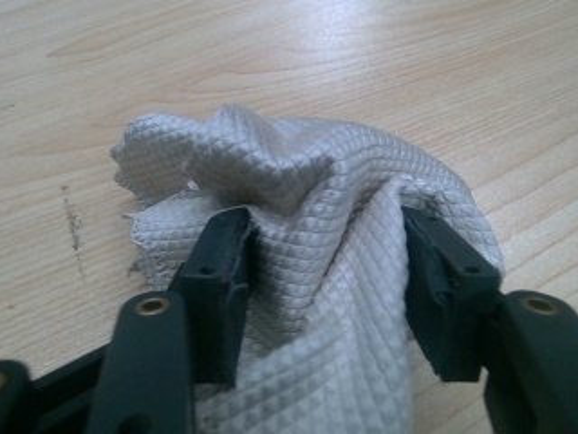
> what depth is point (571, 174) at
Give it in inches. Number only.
5.7
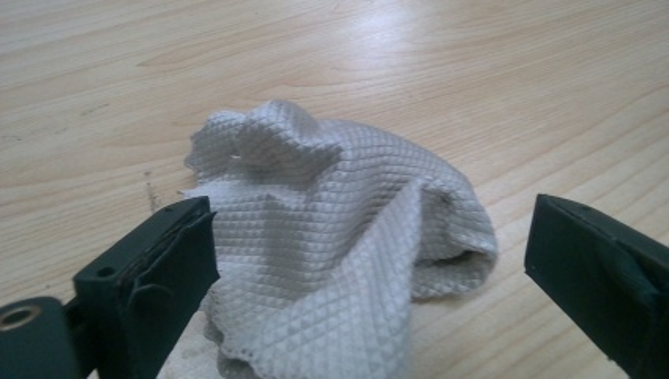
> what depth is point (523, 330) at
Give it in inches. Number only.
4.8
